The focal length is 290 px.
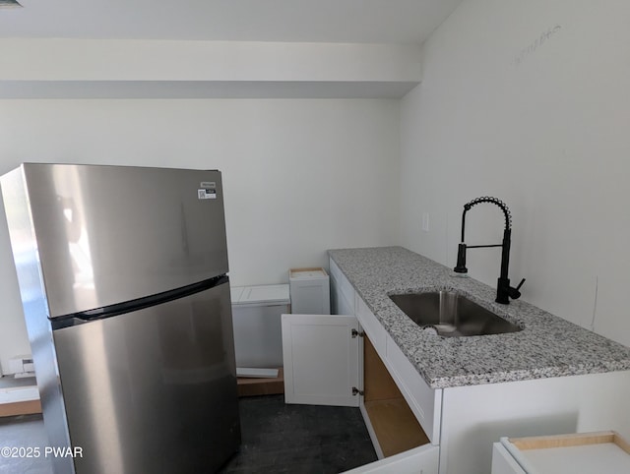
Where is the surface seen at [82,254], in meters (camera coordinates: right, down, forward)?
(-0.79, 0.06, 0.98)

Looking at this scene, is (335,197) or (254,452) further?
(335,197)

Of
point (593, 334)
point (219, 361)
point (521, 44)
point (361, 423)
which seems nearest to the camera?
point (593, 334)

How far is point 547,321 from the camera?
1.03m

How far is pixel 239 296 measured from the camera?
226cm

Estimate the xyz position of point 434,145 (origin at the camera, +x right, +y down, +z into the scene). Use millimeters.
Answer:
(791, -609, 1904)

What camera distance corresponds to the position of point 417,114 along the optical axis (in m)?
2.13

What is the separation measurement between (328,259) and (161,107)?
5.97ft

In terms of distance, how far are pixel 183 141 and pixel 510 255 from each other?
7.68 ft

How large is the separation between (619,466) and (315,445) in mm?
1417

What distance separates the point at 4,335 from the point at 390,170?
11.1 feet

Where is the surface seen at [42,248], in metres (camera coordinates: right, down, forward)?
(-0.86, 0.04, 0.91)

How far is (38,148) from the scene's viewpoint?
2184 millimetres

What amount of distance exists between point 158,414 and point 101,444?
194 mm

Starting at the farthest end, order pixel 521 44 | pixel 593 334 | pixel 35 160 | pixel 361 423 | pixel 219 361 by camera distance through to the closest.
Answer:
pixel 35 160 → pixel 361 423 → pixel 219 361 → pixel 521 44 → pixel 593 334

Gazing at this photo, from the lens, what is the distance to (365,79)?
2.01 m

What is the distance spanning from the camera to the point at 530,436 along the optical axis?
2.69 ft

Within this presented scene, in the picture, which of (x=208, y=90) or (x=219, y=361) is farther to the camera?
(x=208, y=90)

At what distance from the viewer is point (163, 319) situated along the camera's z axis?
1187mm

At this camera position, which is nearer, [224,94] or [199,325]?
[199,325]

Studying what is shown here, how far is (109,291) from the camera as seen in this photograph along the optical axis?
1040 mm

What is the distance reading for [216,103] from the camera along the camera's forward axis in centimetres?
230

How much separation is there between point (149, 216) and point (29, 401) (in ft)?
6.67
